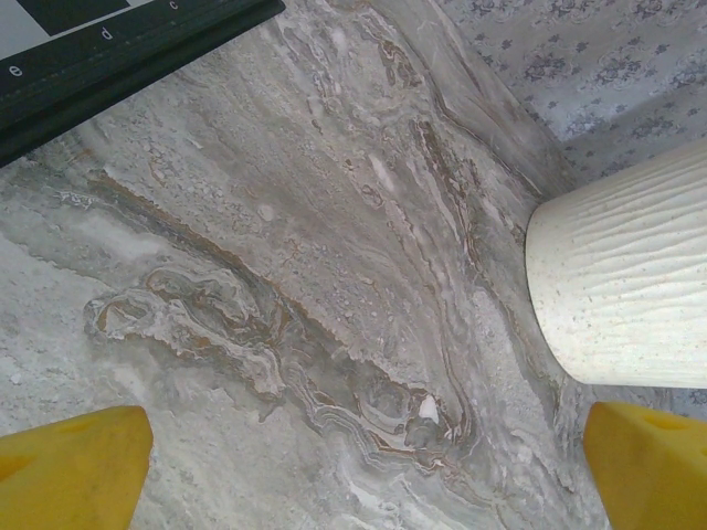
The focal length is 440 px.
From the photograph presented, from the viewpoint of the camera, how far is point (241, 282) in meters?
0.235

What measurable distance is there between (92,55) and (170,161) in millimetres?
62

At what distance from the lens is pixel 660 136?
23.63 inches

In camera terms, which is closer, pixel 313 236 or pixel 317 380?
pixel 317 380

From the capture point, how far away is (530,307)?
17.52 inches

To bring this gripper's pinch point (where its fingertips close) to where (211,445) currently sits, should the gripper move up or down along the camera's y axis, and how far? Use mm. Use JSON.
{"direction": "down", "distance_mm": 50}

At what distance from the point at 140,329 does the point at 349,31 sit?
0.281 metres

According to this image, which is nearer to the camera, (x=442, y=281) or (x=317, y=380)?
(x=317, y=380)

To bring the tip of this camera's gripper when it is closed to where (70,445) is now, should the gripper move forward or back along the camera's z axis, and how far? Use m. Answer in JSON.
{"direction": "back", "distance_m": 0.021}

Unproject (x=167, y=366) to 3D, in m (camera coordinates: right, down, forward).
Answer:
(-0.089, 0.047, 0.200)

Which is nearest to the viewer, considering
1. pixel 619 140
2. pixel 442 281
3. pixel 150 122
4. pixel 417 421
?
pixel 150 122

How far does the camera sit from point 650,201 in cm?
38.0

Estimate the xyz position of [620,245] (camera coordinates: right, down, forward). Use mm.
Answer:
(234, -18, 384)

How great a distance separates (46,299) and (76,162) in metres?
0.063

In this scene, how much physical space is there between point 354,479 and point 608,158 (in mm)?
624

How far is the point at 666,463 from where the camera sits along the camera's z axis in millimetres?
68

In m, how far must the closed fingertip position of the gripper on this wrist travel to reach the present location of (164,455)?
0.140

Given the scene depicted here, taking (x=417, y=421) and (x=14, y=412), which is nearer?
(x=14, y=412)

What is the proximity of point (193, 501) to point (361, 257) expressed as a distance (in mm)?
172

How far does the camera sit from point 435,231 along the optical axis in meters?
0.364

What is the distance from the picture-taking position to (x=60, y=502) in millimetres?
69

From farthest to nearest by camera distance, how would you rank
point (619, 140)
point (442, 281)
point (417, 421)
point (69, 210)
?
point (619, 140) > point (442, 281) > point (417, 421) > point (69, 210)

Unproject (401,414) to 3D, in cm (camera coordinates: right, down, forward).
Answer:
(2.9, 10.0, 29.0)

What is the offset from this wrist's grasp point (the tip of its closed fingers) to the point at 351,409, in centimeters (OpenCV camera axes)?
(-0.6, 5.3, 17.2)

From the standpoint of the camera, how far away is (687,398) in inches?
29.30

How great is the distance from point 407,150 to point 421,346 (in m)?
0.162

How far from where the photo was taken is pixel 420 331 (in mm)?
323
